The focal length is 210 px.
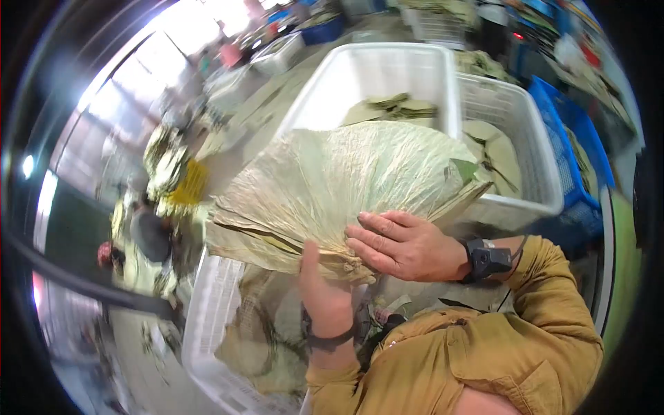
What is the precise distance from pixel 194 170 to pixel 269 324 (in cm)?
240.3

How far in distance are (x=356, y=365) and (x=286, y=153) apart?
1.350 ft

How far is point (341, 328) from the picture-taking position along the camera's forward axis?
25.7 centimetres

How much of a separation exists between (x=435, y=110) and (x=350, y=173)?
1.069 meters

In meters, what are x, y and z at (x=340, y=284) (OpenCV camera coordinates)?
(0.016, 0.119, 0.286)

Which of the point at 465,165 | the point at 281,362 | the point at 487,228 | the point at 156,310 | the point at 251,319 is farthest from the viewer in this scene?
the point at 156,310

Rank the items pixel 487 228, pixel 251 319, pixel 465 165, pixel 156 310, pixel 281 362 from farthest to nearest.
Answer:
pixel 156 310, pixel 487 228, pixel 251 319, pixel 281 362, pixel 465 165

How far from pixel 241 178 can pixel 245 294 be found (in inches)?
25.57

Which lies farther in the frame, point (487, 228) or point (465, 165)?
point (487, 228)

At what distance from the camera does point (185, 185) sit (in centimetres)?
225.7

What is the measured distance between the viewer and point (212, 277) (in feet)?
2.414

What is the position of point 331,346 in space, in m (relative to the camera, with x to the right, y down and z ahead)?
(0.004, 0.209, 0.255)

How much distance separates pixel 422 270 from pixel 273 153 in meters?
0.318

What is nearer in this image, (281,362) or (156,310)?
(281,362)

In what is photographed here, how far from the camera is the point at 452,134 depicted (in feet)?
1.813

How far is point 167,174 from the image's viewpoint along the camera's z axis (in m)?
2.285

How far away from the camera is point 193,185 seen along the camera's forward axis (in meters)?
2.422

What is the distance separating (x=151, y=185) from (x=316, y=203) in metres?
3.094

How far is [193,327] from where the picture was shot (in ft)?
2.064

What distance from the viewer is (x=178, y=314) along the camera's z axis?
72.57 inches

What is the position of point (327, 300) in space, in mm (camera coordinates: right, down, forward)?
(-2, 127, 251)

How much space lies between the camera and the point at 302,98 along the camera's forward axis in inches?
33.30
